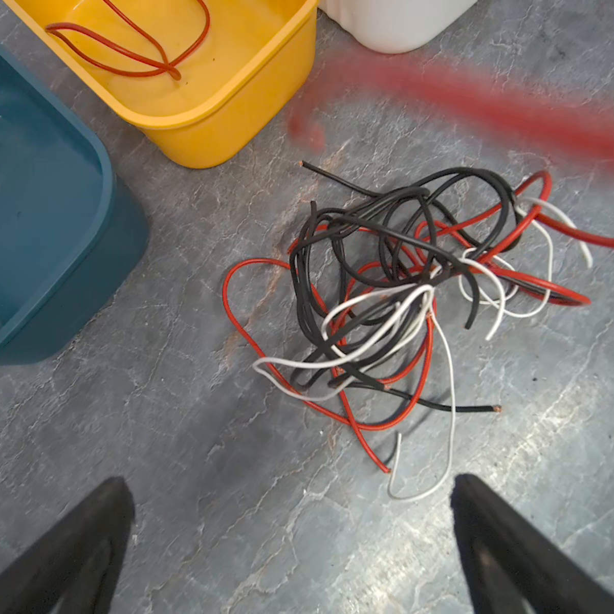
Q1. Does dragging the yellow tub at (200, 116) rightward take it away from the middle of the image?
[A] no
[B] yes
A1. A

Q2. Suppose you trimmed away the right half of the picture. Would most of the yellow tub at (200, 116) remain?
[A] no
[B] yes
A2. B

